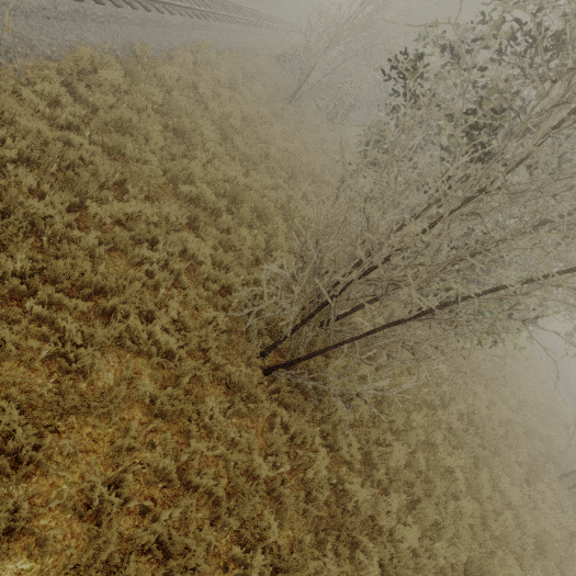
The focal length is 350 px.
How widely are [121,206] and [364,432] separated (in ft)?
21.2

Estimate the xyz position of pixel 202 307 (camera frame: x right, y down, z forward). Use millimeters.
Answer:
(-1674, 383, 7017)

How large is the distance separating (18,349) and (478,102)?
9.13m

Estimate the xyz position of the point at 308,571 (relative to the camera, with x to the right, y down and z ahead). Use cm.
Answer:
(28, 369, 463)

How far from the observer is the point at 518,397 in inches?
583

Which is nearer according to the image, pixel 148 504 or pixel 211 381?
pixel 148 504

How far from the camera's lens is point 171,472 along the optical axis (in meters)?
4.66

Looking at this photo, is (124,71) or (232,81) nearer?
(124,71)

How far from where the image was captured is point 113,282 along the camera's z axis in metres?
5.58

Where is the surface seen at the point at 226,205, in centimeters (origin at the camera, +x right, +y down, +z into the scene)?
(-158, -215, 918)

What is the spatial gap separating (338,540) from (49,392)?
15.9 ft

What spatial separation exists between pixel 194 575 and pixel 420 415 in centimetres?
688

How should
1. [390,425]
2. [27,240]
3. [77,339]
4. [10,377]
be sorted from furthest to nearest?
1. [390,425]
2. [27,240]
3. [77,339]
4. [10,377]

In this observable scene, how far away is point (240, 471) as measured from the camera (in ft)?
18.2

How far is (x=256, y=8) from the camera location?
3190 cm

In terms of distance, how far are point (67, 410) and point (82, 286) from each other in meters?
1.99

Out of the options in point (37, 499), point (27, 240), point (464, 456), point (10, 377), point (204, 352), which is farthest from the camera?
point (464, 456)

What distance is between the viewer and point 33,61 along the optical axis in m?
7.63

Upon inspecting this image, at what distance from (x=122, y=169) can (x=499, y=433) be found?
13.7m

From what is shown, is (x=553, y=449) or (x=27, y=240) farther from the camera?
(x=553, y=449)

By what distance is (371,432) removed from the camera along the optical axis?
7.20 metres

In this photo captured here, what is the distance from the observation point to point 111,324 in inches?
211
